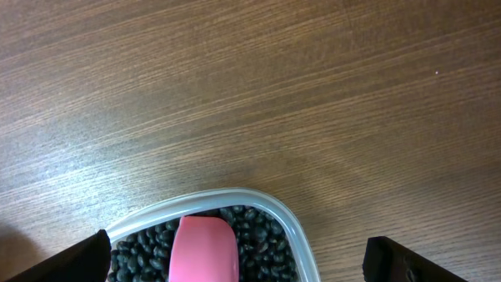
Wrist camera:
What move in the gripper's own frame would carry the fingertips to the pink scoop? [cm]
The three-part move needed to put the fingertips on the pink scoop is 2.3 centimetres left, 6.0 centimetres down and 5.3 centimetres forward.

